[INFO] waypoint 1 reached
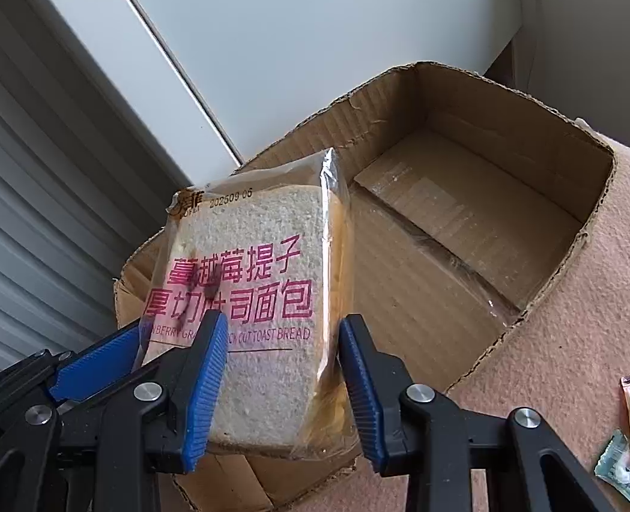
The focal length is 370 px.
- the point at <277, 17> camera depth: 230 millimeters.
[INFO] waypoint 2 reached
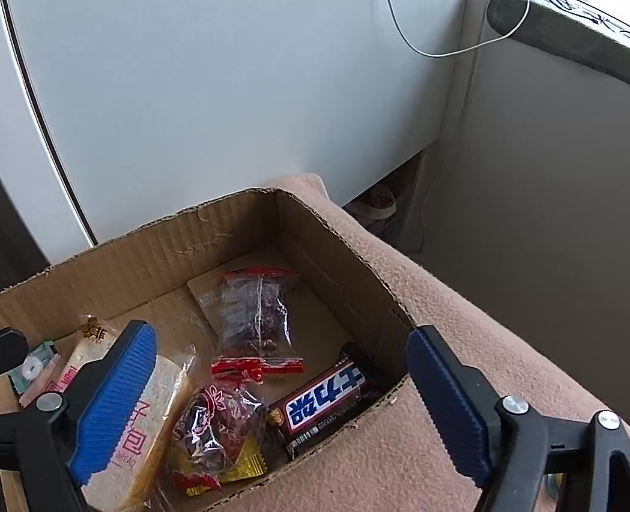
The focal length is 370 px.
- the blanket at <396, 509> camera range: 178 millimeters.
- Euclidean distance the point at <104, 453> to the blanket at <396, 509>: 180 millimeters.
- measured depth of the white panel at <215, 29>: 231 millimeters.
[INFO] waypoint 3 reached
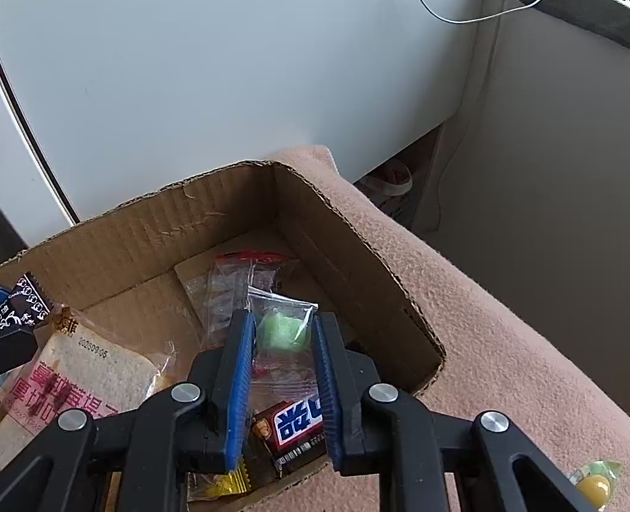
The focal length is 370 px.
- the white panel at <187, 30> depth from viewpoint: 202 millimeters.
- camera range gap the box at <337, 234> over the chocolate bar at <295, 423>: 40 millimeters.
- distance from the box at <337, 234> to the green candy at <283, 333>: 95 millimeters.
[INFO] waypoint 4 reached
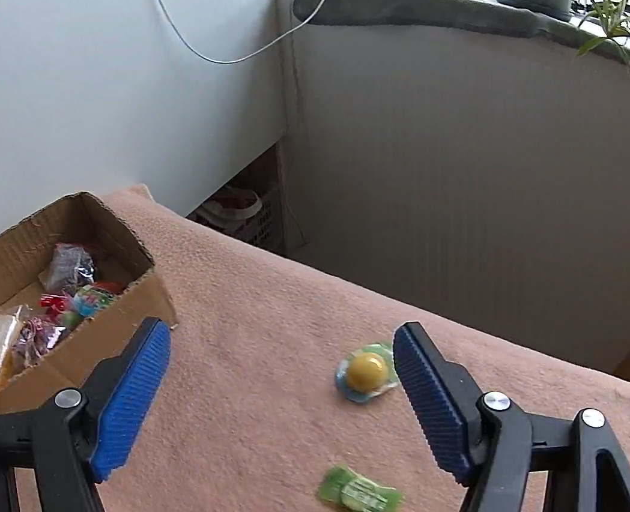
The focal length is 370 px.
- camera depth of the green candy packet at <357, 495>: 182 millimeters.
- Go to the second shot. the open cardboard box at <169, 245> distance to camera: 245 millimeters.
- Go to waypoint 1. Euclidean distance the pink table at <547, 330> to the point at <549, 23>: 632 millimeters.
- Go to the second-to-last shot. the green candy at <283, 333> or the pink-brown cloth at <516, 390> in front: The green candy.
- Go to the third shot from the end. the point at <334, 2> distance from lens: 294 millimeters.
